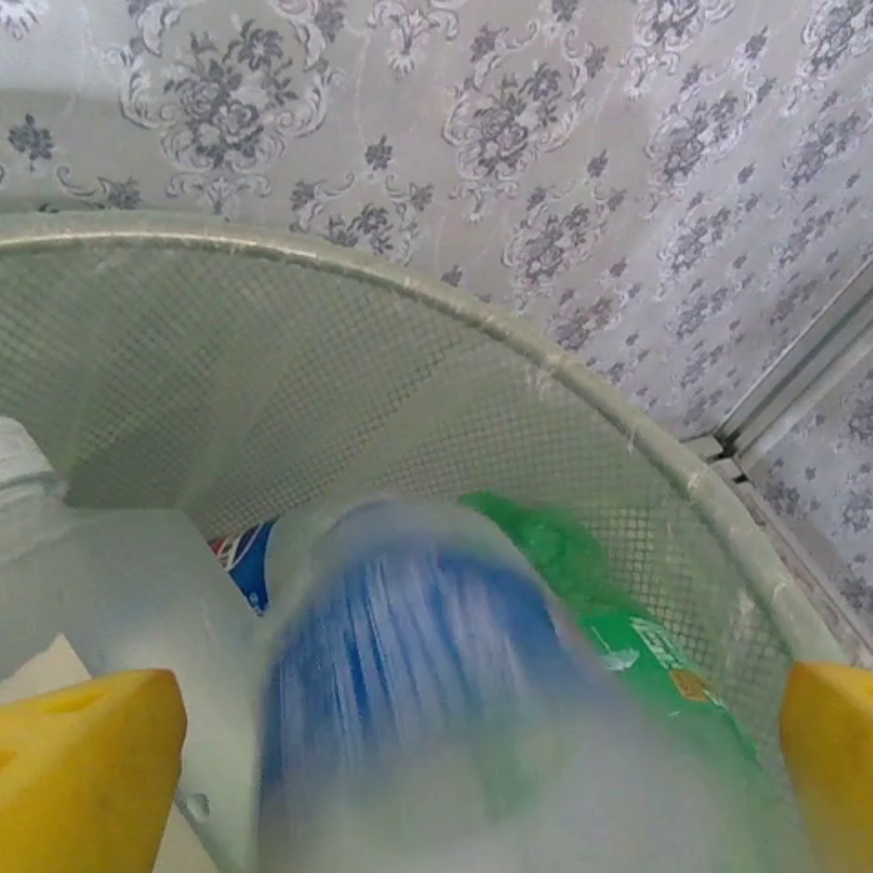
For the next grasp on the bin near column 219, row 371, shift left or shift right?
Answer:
Left, judging by the image.
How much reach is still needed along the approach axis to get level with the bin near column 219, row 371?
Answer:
14 cm from the fingertips.
